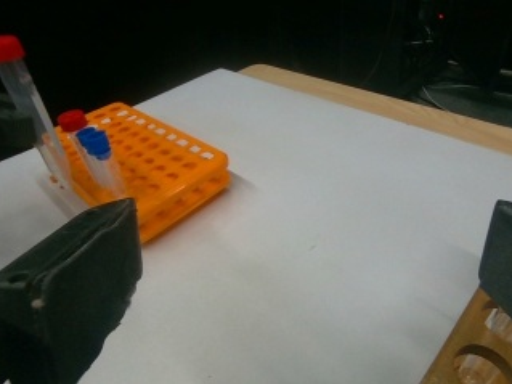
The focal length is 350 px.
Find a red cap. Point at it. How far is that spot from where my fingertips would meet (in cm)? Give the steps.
Where the fingertips would meet: pixel (301, 212), depth ~ 11.2 cm
Red cap: pixel (0, 49), depth ~ 21.5 cm
Forward = object depth - fingertip depth = 21.5 - 11.2 = 10.3 cm
Right of the fingertips ~ -17.8 cm
Down from the fingertips ~ -9.6 cm
Straight-line distance = sqrt(forward**2 + right**2 + down**2) = sqrt(10.3**2 + (-17.8)**2 + (-9.6)**2) = 22.7 cm
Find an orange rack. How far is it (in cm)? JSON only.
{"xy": [174, 167], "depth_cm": 34.9}
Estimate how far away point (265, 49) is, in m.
1.622
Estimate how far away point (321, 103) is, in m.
0.526
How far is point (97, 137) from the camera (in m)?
0.273
